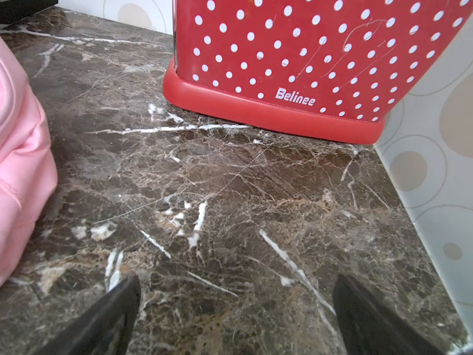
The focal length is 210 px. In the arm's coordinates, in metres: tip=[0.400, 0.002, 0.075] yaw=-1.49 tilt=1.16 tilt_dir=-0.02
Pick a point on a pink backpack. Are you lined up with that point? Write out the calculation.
Pink backpack: at (1, 177)
Where the gripper would land if it went straight down: (216, 308)
Gap right in the image ≈ -0.143 m
Gap up in the image ≈ 0.054 m
Image right, in the arm's axes = (cos(yaw), sin(yaw)) = (cos(-1.49), sin(-1.49)) = (0.081, -0.997)
Image up, in the arm's axes = (-sin(yaw), cos(yaw)) = (0.997, 0.081)
Move = gap right * image right + gap up * image up = -0.143 * (0.081, -0.997) + 0.054 * (0.997, 0.081) = (0.042, 0.147) m
Goal = tip + move = (0.400, 0.002) + (0.042, 0.147) = (0.442, 0.149) m
Distance to move = sqrt(0.042^2 + 0.147^2) = 0.153 m
Lined up (within 0.02 m)? 0.153 >= 0.02, so no
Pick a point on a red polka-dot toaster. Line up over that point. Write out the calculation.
Red polka-dot toaster: at (300, 61)
Where the gripper would land if it went straight down: (216, 308)
Gap right in the image ≈ 0.052 m
Gap up in the image ≈ 0.177 m
Image right, in the arm's axes = (cos(yaw), sin(yaw)) = (cos(-1.49), sin(-1.49)) = (0.081, -0.997)
Image up, in the arm's axes = (-sin(yaw), cos(yaw)) = (0.997, 0.081)
Move = gap right * image right + gap up * image up = 0.052 * (0.081, -0.997) + 0.177 * (0.997, 0.081) = (0.181, -0.038) m
Goal = tip + move = (0.400, 0.002) + (0.181, -0.038) = (0.581, -0.036) m
Distance to move = sqrt(0.181^2 + (-0.038)^2) = 0.185 m
Lined up already (within 0.02 m)? 0.185 >= 0.02, so no
